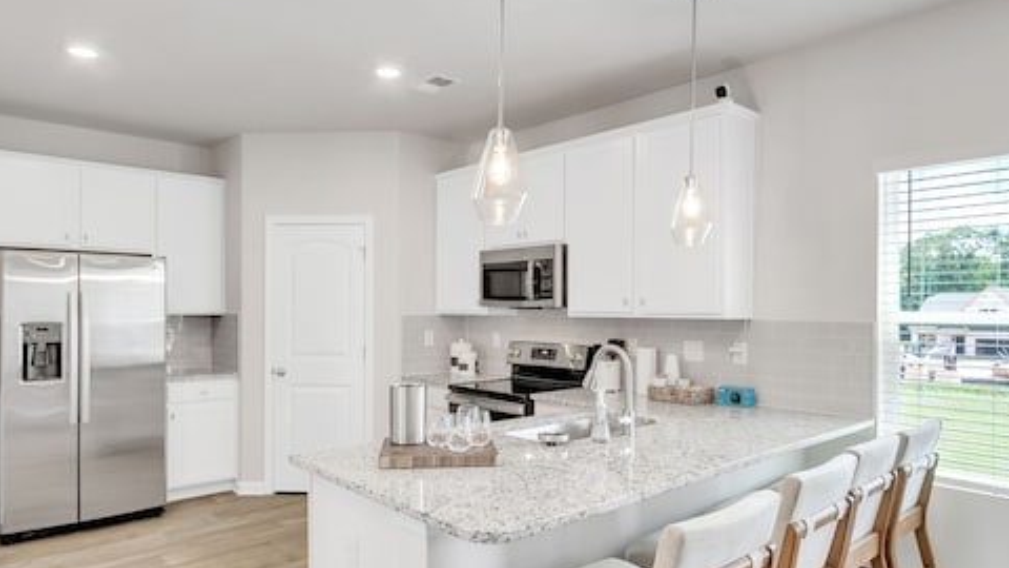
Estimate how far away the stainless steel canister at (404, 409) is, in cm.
216.0
